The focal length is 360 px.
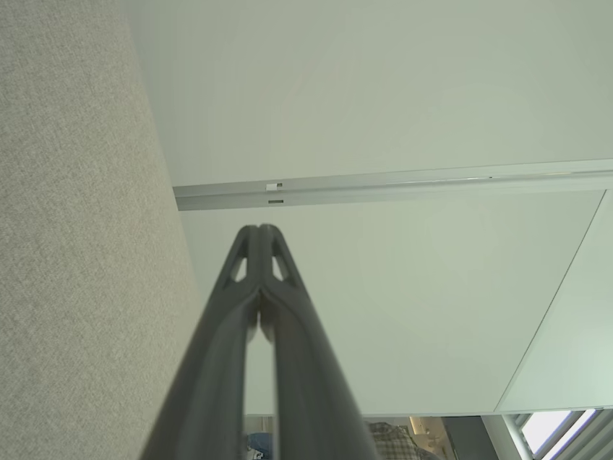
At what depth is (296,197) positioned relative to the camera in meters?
0.811

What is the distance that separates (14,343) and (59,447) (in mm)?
81

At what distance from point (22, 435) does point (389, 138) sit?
716 mm

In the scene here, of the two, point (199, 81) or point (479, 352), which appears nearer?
point (199, 81)

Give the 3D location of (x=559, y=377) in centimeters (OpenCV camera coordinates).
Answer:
(82.6, 48.1, 126.9)

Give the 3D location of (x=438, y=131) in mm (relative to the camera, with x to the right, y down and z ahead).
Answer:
(261, -198, 731)

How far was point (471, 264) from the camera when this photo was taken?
962 mm

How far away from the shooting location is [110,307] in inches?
10.05

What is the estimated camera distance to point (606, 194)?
871 mm

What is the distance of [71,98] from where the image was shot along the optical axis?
0.214 m

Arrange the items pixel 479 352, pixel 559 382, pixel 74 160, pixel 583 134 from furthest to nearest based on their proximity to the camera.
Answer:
pixel 559 382 → pixel 479 352 → pixel 583 134 → pixel 74 160

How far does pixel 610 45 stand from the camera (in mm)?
660

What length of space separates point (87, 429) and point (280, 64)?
0.614 metres

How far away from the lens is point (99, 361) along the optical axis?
0.776 feet

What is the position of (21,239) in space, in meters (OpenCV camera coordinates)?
(-0.153, 0.005, 0.167)

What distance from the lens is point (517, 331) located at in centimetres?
112.1

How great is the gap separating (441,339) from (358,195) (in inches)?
23.06

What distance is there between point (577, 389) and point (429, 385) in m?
0.522

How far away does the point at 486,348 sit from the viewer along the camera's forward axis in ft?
3.804

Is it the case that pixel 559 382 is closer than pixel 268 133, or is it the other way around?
pixel 268 133

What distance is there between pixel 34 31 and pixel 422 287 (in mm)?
989

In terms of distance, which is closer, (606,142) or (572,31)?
(572,31)

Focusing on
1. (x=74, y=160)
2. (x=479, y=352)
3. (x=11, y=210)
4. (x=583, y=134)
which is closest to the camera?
(x=11, y=210)
